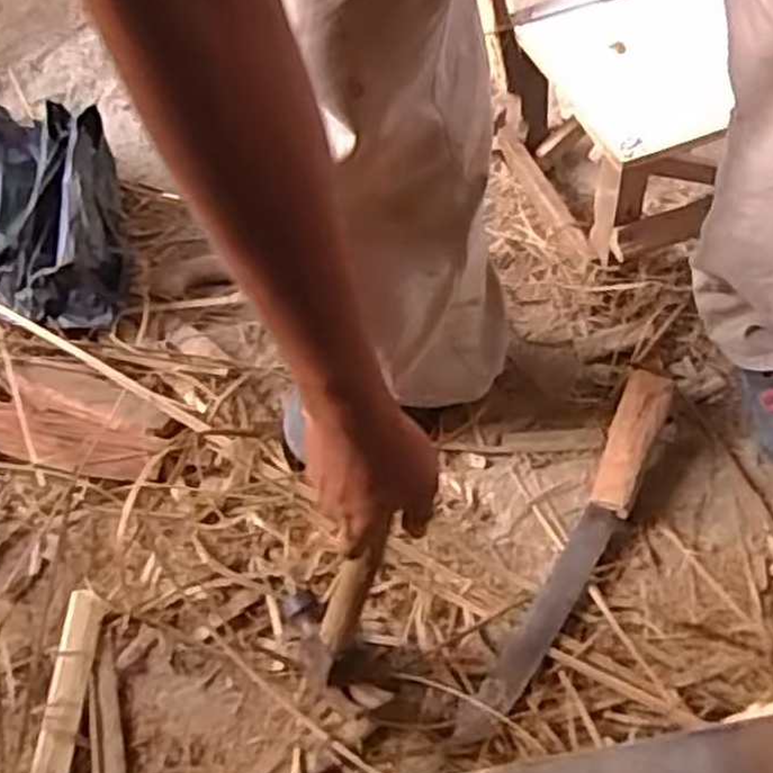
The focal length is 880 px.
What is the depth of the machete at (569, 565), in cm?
80.2
